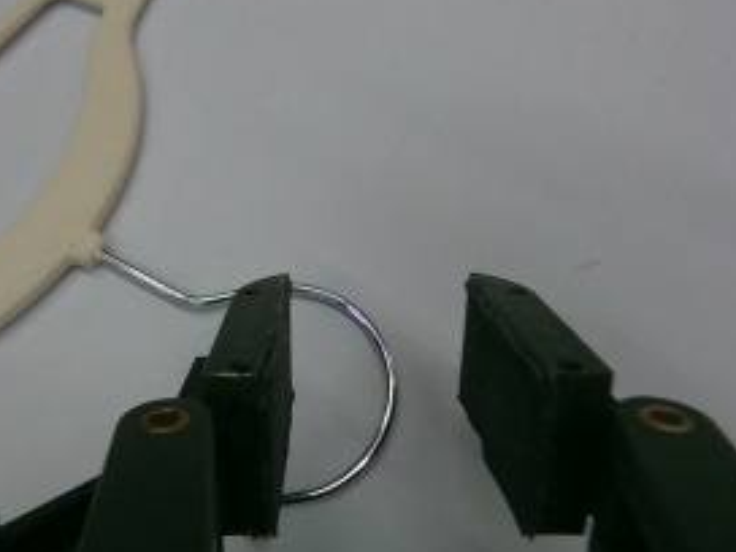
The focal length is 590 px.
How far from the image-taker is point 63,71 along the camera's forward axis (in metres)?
0.16

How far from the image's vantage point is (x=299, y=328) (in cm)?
12.6

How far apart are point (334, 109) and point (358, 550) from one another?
0.356 ft

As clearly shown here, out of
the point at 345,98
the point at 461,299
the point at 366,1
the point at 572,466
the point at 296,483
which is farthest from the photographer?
the point at 366,1

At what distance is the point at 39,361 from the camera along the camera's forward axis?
119 millimetres

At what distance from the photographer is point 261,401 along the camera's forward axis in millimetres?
70

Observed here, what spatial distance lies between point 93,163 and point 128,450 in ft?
0.34

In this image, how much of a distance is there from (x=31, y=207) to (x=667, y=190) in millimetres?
155

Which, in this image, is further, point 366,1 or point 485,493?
point 366,1

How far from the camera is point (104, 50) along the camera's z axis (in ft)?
0.54

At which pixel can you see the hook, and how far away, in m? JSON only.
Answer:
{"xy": [385, 355], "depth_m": 0.123}

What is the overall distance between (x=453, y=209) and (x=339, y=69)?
56mm

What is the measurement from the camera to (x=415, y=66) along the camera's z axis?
0.17 m

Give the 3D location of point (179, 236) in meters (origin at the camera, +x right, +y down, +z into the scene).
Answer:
(-0.044, -0.009, 0.136)

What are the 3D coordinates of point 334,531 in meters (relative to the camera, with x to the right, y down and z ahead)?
(-0.006, 0.047, 0.106)

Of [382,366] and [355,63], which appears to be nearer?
[382,366]

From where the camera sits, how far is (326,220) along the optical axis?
0.14 m

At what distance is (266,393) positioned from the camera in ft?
0.24
